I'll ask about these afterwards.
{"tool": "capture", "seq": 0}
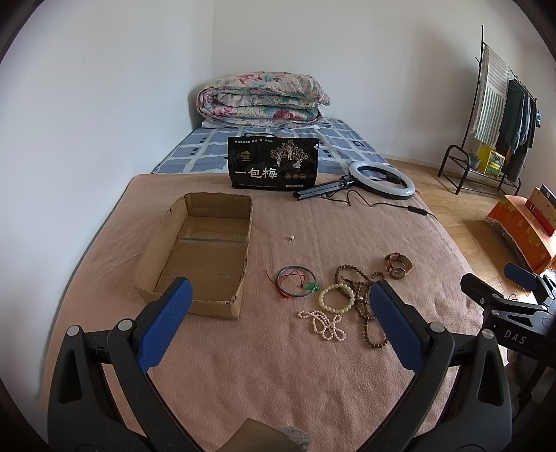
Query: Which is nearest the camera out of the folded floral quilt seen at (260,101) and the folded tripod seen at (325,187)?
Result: folded tripod
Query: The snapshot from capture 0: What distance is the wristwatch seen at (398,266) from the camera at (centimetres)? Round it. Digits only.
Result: 40
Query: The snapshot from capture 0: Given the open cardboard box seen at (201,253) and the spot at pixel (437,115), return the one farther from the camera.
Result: spot at pixel (437,115)
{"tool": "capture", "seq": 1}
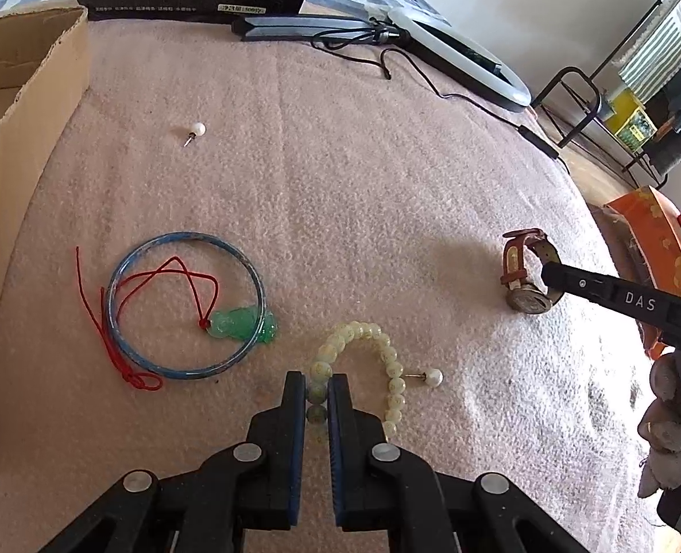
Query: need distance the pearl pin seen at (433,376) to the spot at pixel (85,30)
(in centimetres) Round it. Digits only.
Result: 28
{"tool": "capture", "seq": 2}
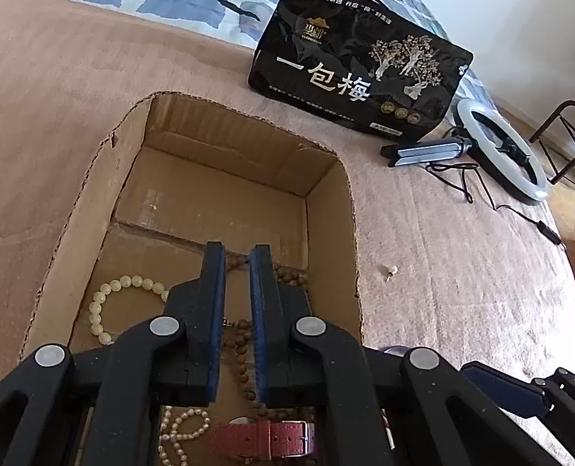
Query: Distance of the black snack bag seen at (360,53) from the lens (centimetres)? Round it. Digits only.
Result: 36
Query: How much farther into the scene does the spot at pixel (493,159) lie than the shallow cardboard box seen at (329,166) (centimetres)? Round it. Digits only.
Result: 23
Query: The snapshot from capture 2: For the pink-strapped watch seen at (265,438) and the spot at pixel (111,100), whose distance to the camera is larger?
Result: spot at pixel (111,100)
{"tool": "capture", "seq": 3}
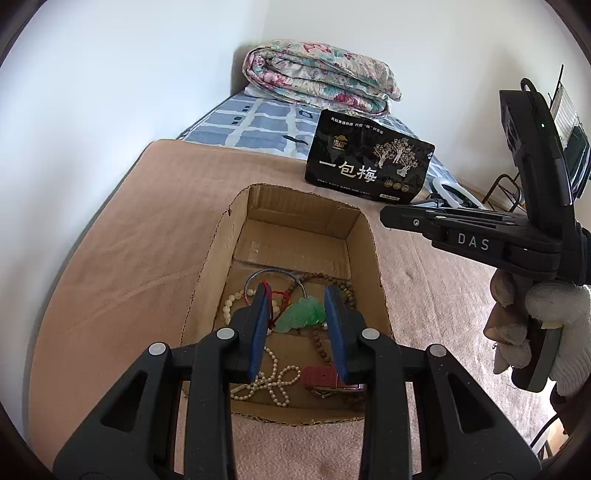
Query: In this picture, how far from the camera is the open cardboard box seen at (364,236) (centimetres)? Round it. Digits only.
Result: 29
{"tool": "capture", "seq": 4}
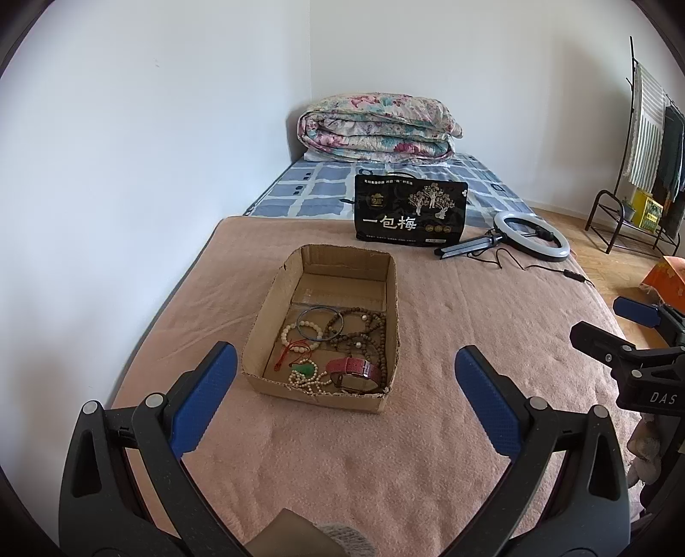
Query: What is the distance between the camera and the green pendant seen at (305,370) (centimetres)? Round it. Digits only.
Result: 32
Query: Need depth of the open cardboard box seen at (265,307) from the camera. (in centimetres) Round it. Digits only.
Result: 35
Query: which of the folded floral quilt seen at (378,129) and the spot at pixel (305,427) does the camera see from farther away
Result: folded floral quilt seen at (378,129)
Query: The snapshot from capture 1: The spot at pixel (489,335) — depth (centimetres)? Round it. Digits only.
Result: 20
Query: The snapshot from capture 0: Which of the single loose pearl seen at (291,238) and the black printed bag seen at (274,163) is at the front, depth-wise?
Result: single loose pearl
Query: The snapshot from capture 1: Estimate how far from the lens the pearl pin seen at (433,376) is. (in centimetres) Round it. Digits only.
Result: 17
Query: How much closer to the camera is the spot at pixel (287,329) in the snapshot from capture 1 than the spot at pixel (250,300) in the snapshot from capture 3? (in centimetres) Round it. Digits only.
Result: 9
